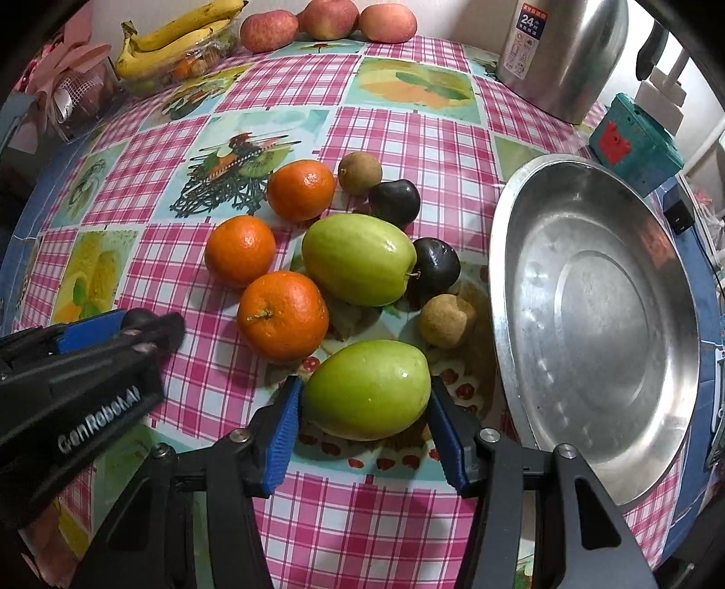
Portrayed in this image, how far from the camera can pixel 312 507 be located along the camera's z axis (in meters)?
0.110

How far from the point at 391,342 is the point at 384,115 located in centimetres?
18.2

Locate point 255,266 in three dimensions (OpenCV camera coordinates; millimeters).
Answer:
(-49, -21, 121)

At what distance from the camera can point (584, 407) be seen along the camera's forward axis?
0.394ft

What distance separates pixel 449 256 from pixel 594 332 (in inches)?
4.58

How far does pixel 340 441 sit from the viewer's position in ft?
0.394

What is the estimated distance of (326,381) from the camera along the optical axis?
0.319 feet

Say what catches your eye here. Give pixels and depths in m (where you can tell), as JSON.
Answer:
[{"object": "clear container", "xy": [204, 62]}, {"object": "green apple", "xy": [366, 390], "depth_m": 0.092}, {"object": "large steel plate", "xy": [512, 254]}, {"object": "steel kettle", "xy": [561, 55]}, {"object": "teal box", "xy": [634, 140]}]

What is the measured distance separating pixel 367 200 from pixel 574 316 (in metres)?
0.147

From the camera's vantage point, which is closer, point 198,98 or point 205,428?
point 205,428

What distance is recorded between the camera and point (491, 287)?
10.5cm

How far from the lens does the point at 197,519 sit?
0.102 m

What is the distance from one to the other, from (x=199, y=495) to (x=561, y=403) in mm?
208

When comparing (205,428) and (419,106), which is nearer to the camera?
(205,428)

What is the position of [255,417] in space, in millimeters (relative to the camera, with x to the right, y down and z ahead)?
(-35, 35, 83)

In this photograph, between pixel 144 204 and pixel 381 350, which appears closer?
pixel 381 350

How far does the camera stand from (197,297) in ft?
0.459

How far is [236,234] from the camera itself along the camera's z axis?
116 mm
